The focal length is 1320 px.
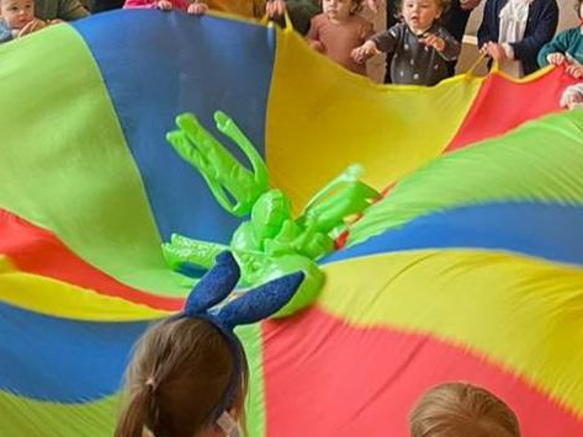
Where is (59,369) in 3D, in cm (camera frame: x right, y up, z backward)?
(-43, -28, -242)

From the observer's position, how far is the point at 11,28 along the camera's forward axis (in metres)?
3.85

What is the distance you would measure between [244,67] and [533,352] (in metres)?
1.58

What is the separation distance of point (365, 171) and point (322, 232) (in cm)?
67

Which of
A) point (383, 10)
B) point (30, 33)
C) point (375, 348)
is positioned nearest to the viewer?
point (375, 348)

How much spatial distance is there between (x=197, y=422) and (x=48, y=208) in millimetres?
1572

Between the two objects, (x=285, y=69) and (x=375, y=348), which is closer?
(x=375, y=348)

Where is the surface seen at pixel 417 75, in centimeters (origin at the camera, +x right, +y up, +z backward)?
(39, 45, -419)

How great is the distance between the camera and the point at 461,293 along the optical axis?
241 centimetres

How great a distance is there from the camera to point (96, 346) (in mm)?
2535

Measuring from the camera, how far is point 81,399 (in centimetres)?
239

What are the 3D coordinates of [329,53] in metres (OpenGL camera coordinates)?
(0.12, 0.53, -4.23)

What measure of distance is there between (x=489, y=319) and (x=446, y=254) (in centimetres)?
24

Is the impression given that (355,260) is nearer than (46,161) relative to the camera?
Yes

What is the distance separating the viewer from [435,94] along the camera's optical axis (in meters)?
3.71

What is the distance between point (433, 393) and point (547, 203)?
1115 mm

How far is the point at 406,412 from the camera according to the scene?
2.21 m

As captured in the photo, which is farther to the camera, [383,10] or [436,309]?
[383,10]

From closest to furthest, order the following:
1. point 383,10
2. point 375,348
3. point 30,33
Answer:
1. point 375,348
2. point 30,33
3. point 383,10

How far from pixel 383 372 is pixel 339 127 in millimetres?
1432

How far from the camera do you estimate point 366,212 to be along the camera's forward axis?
9.51 ft

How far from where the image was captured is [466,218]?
268 centimetres

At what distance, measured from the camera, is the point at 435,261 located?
252 centimetres
